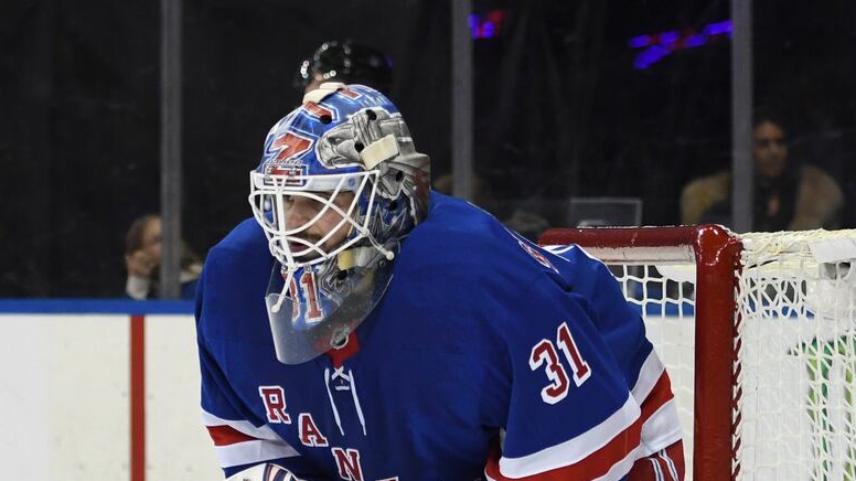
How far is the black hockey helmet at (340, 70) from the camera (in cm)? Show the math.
Edges: (300, 66), (392, 70)
Real size: about 19.7 cm
Size in the image = sqrt((392 - 300)^2 + (70 - 66)^2) = 92 px
Focal length: about 5500 px
Distance from the camera = focal length * real size / size in the image = 5500 * 19.7 / 92 = 1177.7 cm
